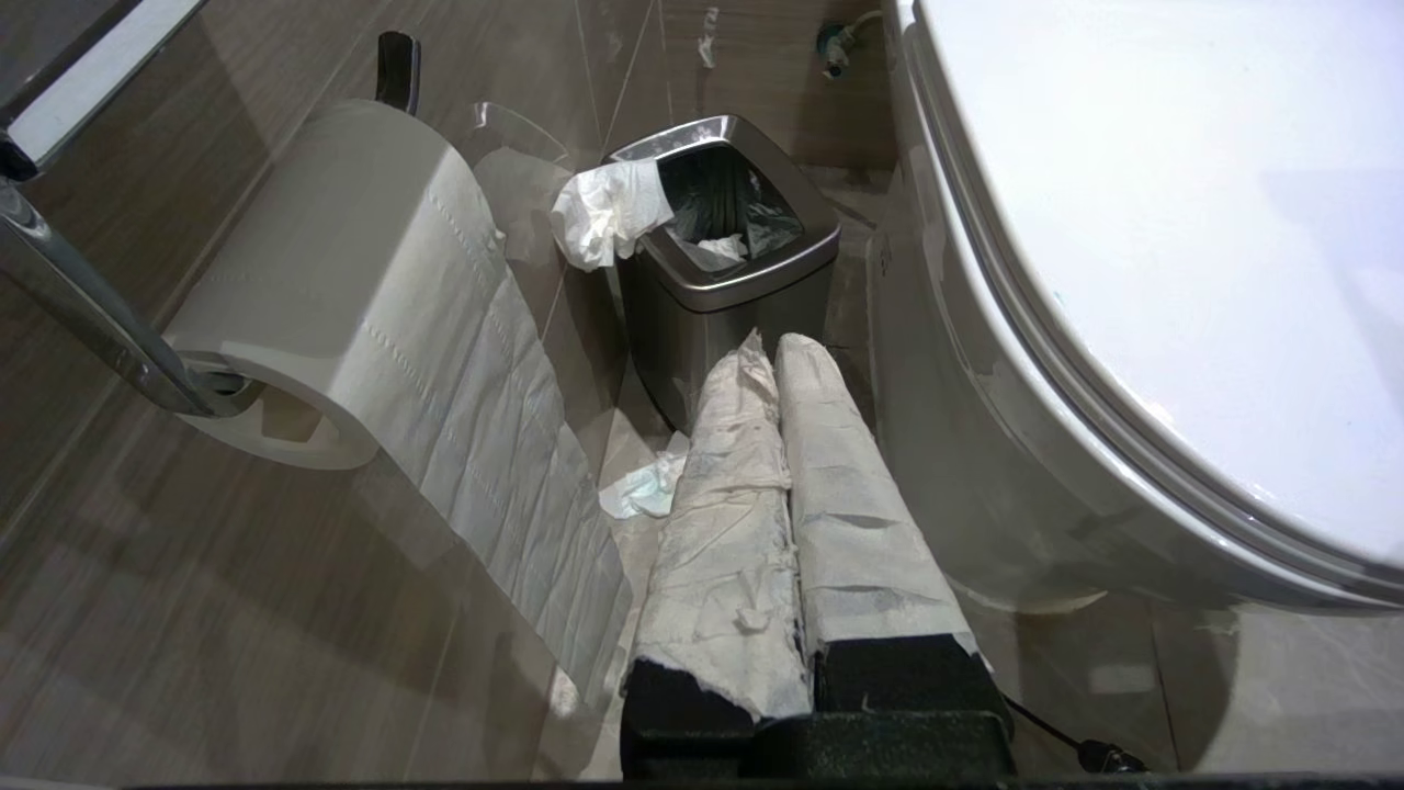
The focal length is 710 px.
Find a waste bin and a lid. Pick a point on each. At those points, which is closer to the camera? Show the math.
Waste bin: pixel (704, 297), depth ~ 65.6 cm
Lid: pixel (724, 166), depth ~ 79.7 cm
Comparison: 65.6 < 79.7
Closer to the camera: waste bin
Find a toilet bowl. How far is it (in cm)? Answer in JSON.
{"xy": [1138, 248], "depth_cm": 41.5}
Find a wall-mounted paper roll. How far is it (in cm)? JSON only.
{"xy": [353, 303], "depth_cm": 20.5}
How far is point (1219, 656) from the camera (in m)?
0.710
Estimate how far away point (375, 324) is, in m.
0.210
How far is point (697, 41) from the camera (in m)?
1.052
